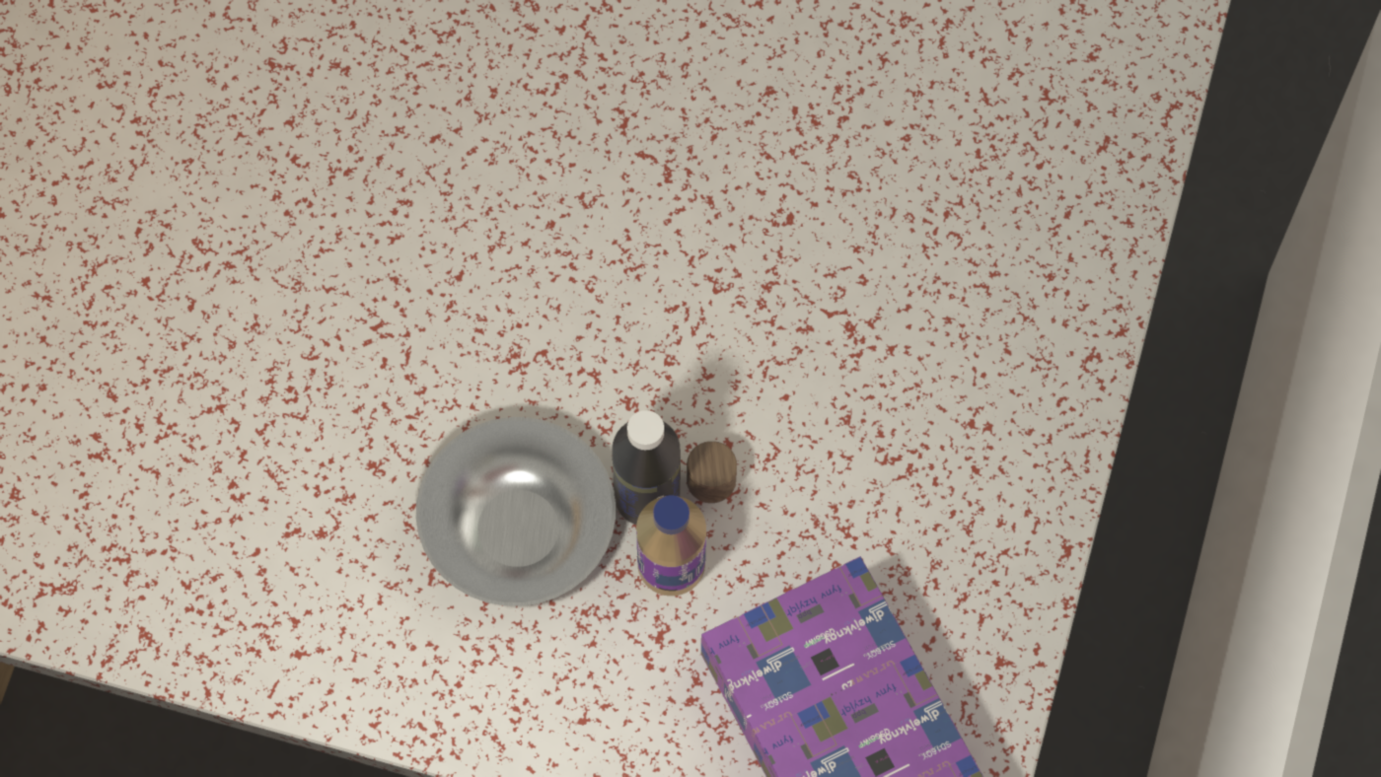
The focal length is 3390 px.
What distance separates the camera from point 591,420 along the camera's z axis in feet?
9.77

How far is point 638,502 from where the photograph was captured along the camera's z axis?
2883mm

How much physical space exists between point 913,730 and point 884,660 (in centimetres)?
6.5

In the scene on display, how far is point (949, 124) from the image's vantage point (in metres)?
3.08

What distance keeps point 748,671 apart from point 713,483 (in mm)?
177

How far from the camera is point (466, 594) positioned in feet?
9.40

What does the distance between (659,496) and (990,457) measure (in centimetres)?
30.6

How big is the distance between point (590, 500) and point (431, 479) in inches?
5.44

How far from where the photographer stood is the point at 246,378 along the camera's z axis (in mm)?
2990

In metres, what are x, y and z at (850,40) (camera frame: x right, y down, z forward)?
(0.147, -0.319, 3.110)

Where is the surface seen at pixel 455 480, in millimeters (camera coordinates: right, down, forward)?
(-204, 80, 2933)

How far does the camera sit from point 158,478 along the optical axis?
2956 mm

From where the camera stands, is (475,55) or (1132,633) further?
(1132,633)

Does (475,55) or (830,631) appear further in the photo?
(475,55)

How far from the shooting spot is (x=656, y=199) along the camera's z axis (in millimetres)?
3053

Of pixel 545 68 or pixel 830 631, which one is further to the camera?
pixel 545 68

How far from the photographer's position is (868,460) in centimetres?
296.5

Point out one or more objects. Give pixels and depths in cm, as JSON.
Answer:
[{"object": "bottle", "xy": [671, 545], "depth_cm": 281.9}, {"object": "cylinder", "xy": [711, 471], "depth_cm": 291.6}]
